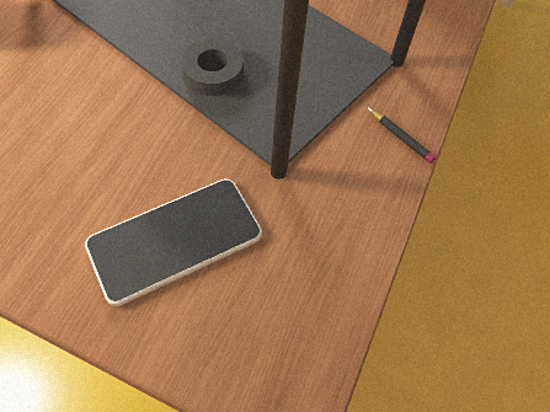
Operator: How far is the pen at (404, 137) from me, looking through this camera?
[A] 56.3 cm
[B] 122.1 cm
[C] 264.7 cm
Robot: A
Operator: the depth at the phone at (171, 241)?
[A] 5.8 cm
[B] 24.1 cm
[C] 49.3 cm
[D] 11.8 cm
Robot: C
Operator: In terms of distance from the camera, does the spot at (506, 86) exceed the spot at (401, 178)?
[A] No
[B] Yes
Robot: B
Operator: Compute the depth of the spot at (212, 85) in camera coordinates.
[A] 37.4 cm
[B] 85.8 cm
[C] 56.6 cm
Robot: C
Operator: Depth to the spot at (500, 295), please.
[A] 519.7 cm
[B] 55.1 cm
[C] 116.5 cm
[D] 246.0 cm
Robot: C
Operator: what is distance of the spot at (356, 260) to the camera
[A] 101.6 cm
[B] 50.3 cm
Robot: B
